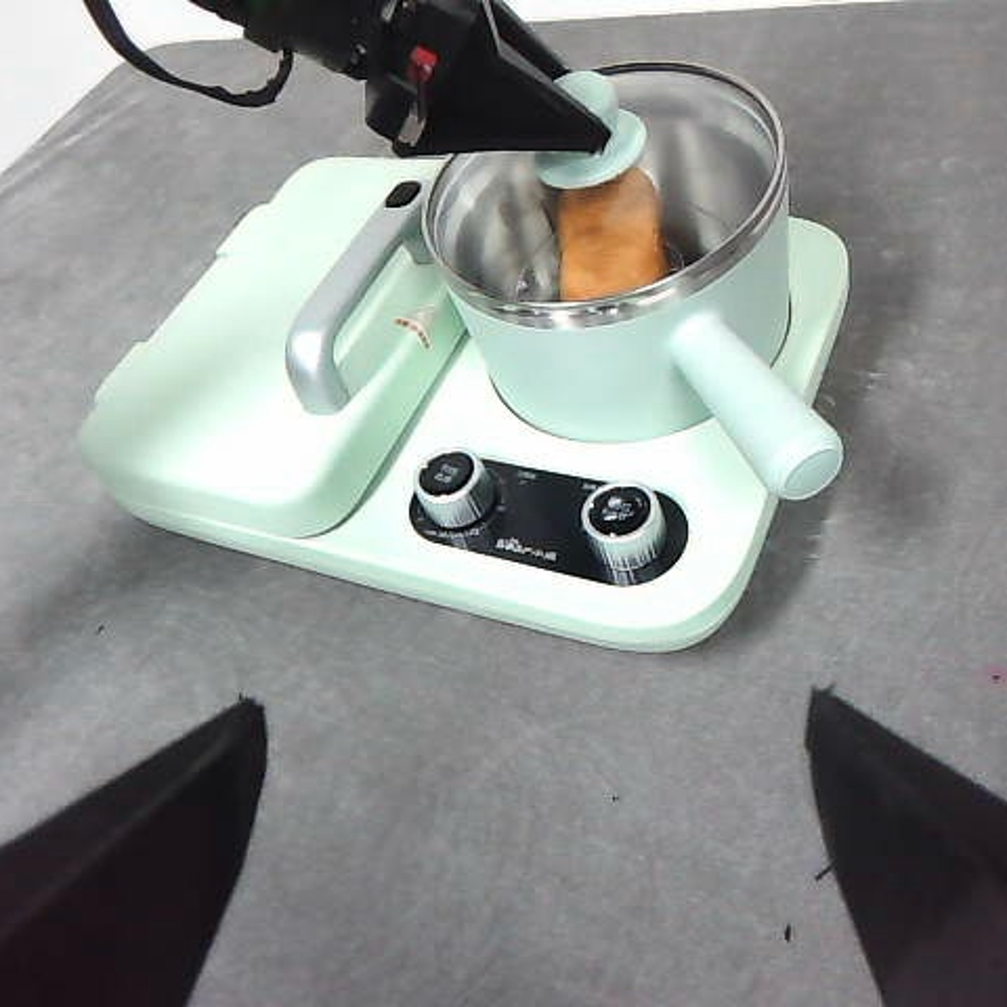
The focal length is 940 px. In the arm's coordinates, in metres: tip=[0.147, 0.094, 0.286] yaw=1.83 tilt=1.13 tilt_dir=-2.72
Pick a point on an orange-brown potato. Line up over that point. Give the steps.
Orange-brown potato: at (607, 236)
Spot straight below the gripper: below the image
Error right in the image ≈ -0.008 m
Error up in the image ≈ 0.293 m
Image right, in the arm's axes = (cos(yaw), sin(yaw)) = (cos(1.83), sin(1.83)) = (-0.256, 0.967)
Image up, in the arm's axes = (-sin(yaw), cos(yaw)) = (-0.967, -0.256)
Move = error right × image right + error up × image up = -0.008 × (-0.256, 0.967) + 0.293 × (-0.967, -0.256) = (-0.281, -0.083) m
Target = tip + move = (0.147, 0.094) + (-0.281, -0.083) = (-0.134, 0.011) m
Distance to move = √((-0.281)² + (-0.083)²) = 0.293 m
Already lined up (within 0.02 m)? 0.293 ≥ 0.02, so no
